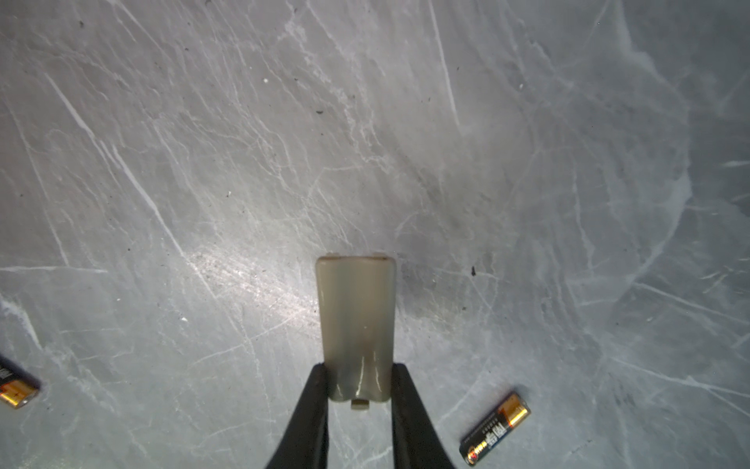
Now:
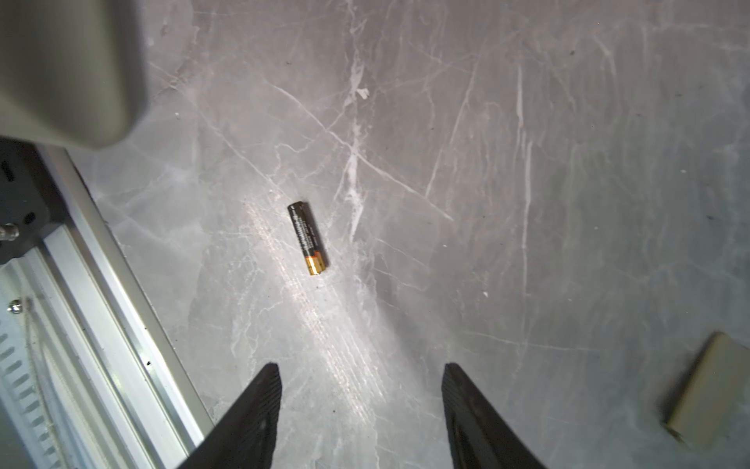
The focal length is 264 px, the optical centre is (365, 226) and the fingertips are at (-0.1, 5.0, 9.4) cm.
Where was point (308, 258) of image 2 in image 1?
[2, 396]
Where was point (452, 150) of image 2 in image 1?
[55, 204]
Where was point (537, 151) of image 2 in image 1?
[126, 152]
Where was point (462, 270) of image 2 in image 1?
[149, 311]
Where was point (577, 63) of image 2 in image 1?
[94, 32]
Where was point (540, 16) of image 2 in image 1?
[24, 6]
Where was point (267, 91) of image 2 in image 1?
out of view
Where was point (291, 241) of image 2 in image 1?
out of view
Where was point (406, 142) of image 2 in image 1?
[10, 224]
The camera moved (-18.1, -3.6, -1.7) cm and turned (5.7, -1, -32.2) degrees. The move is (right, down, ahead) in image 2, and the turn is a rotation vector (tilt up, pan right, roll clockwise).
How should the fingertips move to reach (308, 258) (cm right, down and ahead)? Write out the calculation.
Match in image 1: (2, 396)
Lens distortion: small
With the camera's turn undone = (2, 396) rotated by (-5.7, 1, 32.2) degrees = (-37, 202)
Disparity in x = -37 - 308 = -345 px
Pixels from centre = -37 - 365 = -402 px
Depth = (focal length × move right - pixels from centre × move ahead) / disparity = (264 × (-18.1) - (-402) × (-1.7)) / (-345) = (-4778.4 - 683.4) / (-345) = -5461.8 / (-345) = 15.8 cm
Right of the camera = (x - centre x) × depth / focal length = (308 - 365) × 15.8 / 264 = -3.4 cm
Down from the camera = (y - centre y) × depth / focal length = (258 - 226) × 15.8 / 264 = 1.9 cm
Offset = (right, down, depth) - fingertips = (-3.4, 1.9, 15.8) - (-0.1, 5.0, 9.4) = (-3.3, -3.1, 6.4) cm
Between the fingers? no
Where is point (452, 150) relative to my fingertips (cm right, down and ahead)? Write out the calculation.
Match in image 1: (55, 204)
Lens distortion: small
With the camera's turn undone = (55, 204) rotated by (-5.7, 1, 32.2) degrees = (125, 77)
Disparity in x = 125 - 452 = -327 px
Pixels from centre = 125 - 365 = -240 px
Depth = (focal length × move right - pixels from centre × move ahead) / disparity = (264 × (-18.1) - (-240) × (-1.7)) / (-327) = (-4778.4 - 408) / (-327) = -5186.4 / (-327) = 15.9 cm
Right of the camera ≈ 5.2 cm
Down from the camera ≈ -4.3 cm
Offset = (right, down, depth) - fingertips = (5.2, -4.3, 15.9) - (-0.1, 5.0, 9.4) = (5.3, -9.3, 6.5) cm
Between the fingers? no
